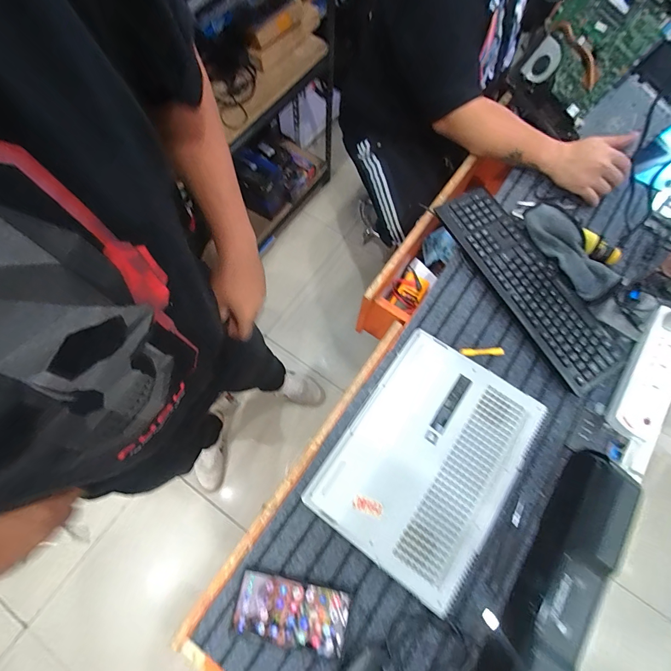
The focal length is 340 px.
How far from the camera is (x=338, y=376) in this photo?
4.596 ft

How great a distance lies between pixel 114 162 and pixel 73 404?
15.9 cm

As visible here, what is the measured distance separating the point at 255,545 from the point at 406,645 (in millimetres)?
258

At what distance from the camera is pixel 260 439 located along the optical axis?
132.0cm

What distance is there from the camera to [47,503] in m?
0.37

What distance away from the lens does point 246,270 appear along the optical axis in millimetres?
451

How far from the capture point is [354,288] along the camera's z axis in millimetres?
1562

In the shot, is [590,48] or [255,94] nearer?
[590,48]

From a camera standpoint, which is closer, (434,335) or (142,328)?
(142,328)

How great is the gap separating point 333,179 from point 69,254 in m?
1.67

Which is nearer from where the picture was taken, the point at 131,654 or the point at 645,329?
the point at 645,329

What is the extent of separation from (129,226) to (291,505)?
0.48m

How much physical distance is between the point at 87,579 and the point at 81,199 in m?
1.58

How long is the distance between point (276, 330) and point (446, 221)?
0.94 meters

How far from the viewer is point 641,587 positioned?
45.07 inches

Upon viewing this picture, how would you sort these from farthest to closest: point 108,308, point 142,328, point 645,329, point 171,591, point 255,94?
point 171,591 → point 255,94 → point 645,329 → point 142,328 → point 108,308

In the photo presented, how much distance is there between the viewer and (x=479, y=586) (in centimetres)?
51.1

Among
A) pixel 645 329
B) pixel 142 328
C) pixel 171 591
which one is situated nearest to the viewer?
pixel 142 328

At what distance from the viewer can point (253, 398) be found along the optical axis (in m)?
1.37

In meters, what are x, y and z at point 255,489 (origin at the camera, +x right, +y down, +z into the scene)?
(-0.296, 0.568, 1.249)

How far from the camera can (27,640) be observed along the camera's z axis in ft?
3.65

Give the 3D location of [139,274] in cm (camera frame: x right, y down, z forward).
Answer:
(-13.4, -4.2, 23.2)

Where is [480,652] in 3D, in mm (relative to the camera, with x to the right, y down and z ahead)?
(206, 449, 481)
